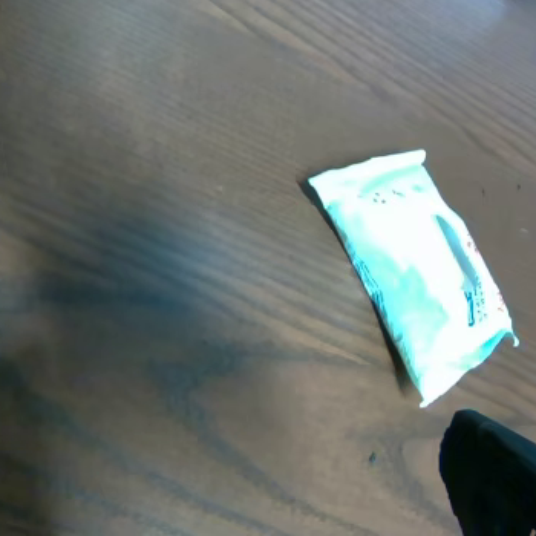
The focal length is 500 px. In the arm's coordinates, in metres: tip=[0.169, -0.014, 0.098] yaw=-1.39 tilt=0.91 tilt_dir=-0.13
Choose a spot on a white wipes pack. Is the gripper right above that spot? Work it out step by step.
White wipes pack: at (414, 253)
Spot straight below the gripper: (95, 451)
Gap right in the image ≈ 0.144 m
Gap up in the image ≈ 0.094 m
Image right, in the arm's axes = (cos(yaw), sin(yaw)) = (cos(-1.39), sin(-1.39)) = (0.180, -0.984)
Image up, in the arm's axes = (-sin(yaw), cos(yaw)) = (0.984, 0.180)
Move = gap right · image right + gap up · image up = 0.144 · (0.180, -0.984) + 0.094 · (0.984, 0.180) = (0.118, -0.125) m
Goal = tip + move = (0.169, -0.014) + (0.118, -0.125) = (0.287, -0.139) m
Length of the move = √(0.118² + (-0.125)²) = 0.172 m
Lined up (within 0.02 m)? 0.172 ≥ 0.02, so no
